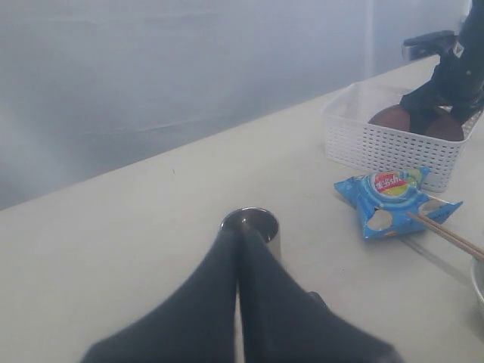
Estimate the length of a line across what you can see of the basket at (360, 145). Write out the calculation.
Physical size ~ 23.0 cm
Edges: (323, 109), (459, 154)
Size in the image = sqrt((459 - 323)**2 + (154 - 109)**2) = 143 px
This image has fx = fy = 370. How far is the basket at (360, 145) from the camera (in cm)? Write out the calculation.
Depth = focal length * physical size / size in the image = 370 * 23.0 / 143 = 59.5 cm
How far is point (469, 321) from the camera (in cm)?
37.6
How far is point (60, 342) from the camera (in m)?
0.407
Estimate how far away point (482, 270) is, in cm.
37.3
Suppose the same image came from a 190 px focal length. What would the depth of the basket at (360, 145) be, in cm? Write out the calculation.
Depth = focal length * physical size / size in the image = 190 * 23.0 / 143 = 30.6 cm
